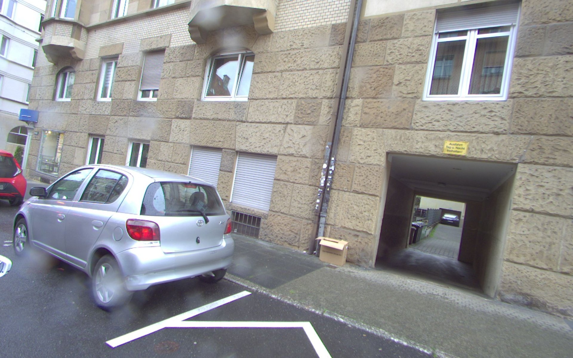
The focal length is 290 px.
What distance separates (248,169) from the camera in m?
8.04

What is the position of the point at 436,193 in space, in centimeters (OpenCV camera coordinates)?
(705, 31, 1394)

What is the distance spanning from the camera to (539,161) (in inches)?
191

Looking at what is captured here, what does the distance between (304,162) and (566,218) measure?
15.7 ft

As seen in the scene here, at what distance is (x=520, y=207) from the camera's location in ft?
16.2

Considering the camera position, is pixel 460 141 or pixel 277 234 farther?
pixel 277 234

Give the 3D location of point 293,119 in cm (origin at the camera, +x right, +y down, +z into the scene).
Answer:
(15, -161, 730)

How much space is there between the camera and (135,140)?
35.8 feet

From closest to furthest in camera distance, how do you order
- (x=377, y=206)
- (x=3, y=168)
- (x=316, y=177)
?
(x=377, y=206)
(x=316, y=177)
(x=3, y=168)

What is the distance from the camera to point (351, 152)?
6487 millimetres

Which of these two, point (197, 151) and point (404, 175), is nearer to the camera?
point (197, 151)

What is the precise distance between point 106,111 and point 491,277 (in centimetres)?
1364

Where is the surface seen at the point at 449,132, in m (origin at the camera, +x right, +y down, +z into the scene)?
(3.05, -0.98, 5.55)

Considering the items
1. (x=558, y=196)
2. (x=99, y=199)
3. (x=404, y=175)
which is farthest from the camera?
(x=404, y=175)

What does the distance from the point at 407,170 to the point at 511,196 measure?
3338mm

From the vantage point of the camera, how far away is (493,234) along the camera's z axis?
7076mm

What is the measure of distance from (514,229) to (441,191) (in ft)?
30.0

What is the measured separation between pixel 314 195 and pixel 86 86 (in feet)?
39.0

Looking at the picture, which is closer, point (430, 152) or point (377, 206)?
point (430, 152)

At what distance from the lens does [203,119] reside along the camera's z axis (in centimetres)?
893

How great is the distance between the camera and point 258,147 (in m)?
7.76

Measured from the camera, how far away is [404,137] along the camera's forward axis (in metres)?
5.94

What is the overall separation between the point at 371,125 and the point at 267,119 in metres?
2.78
